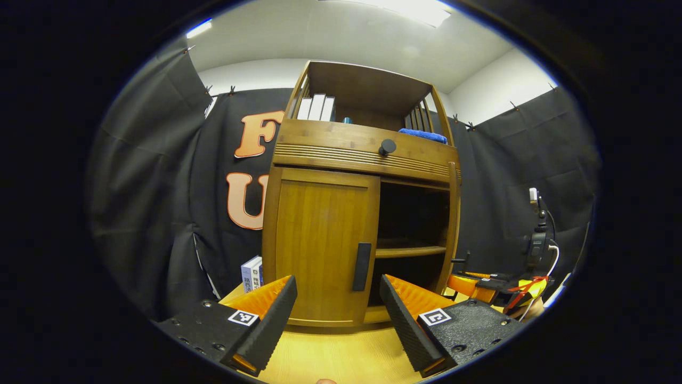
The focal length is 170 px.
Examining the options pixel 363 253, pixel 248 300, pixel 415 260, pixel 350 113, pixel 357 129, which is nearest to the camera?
pixel 248 300

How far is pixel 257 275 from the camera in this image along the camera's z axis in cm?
45.2

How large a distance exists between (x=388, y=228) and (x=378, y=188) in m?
0.388

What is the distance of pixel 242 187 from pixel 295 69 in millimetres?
1178

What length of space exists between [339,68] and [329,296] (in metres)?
0.900

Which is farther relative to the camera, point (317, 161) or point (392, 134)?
point (392, 134)

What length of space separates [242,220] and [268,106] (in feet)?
2.308

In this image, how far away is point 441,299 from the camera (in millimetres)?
89

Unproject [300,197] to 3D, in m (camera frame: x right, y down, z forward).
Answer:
(-0.099, 0.005, 0.382)

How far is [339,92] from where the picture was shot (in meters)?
0.688

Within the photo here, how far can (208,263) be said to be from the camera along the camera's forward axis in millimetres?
652

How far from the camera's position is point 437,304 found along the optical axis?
83mm

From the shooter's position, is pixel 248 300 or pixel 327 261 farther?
pixel 327 261

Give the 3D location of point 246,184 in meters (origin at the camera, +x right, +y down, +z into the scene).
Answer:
(-0.474, -0.060, 0.737)

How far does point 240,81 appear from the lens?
2.889 feet

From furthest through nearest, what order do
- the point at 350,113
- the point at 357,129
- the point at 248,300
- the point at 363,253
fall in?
the point at 350,113 → the point at 357,129 → the point at 363,253 → the point at 248,300

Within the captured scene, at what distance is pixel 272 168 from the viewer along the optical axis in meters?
0.374

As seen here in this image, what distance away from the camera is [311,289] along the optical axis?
0.363 meters

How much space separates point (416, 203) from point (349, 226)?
0.411 meters

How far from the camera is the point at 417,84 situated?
0.566 m

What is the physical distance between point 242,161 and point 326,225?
2.094 ft

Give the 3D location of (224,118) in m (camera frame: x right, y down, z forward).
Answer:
(-0.688, -0.496, 0.709)
